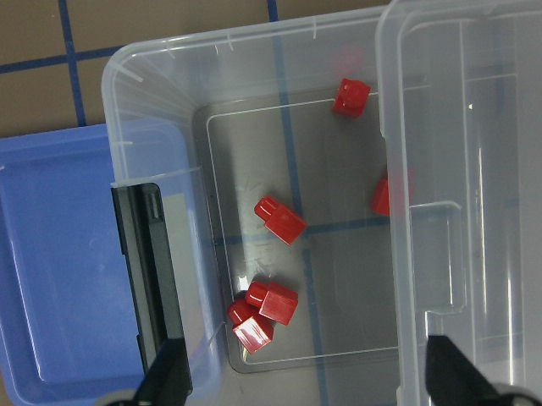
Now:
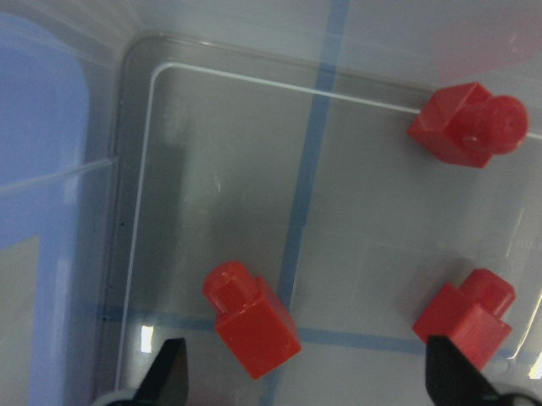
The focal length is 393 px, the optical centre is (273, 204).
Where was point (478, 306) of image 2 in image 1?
[391, 182]
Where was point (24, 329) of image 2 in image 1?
[187, 233]
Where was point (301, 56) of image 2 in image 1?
[268, 93]
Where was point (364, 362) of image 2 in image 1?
[352, 235]
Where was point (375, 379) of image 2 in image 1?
[362, 243]
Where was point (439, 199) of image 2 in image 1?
[360, 137]
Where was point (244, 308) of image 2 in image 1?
[274, 212]
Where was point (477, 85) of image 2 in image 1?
[344, 80]
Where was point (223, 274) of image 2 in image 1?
[261, 201]
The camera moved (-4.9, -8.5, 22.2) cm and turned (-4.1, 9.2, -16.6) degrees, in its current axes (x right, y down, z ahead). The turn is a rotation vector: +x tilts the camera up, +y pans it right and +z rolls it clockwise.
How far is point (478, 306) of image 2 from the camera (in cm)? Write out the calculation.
In image 1: (391, 182)
Lens distortion: small
Corrected for the turn = (391, 182) rotated by (4.1, -9.2, 16.6) degrees = (331, 180)
Shift in x = 331 - 478 = -147 px
Pixels from centre = 331 - 273 = 58 px
Depth = (focal length × move right - pixels from centre × move ahead) / shift = (393 × (-4.9) - 58 × 22.2) / (-147) = (-1925.7 - 1287.6) / (-147) = -3213.3 / (-147) = 21.9 cm
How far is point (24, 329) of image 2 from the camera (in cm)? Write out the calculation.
In image 1: (187, 233)
Lens distortion: small
Corrected for the turn = (187, 233) rotated by (4.1, -9.2, 16.6) degrees = (118, 169)
Shift in y = 169 - 329 = -160 px
Pixels from centre = 169 - 204 = -35 px
Depth = (focal length × move down - pixels from centre × move ahead) / shift = (393 × (-8.5) - (-35) × 22.2) / (-160) = (-3340.5 - (-777)) / (-160) = -2563.5 / (-160) = 16.0 cm
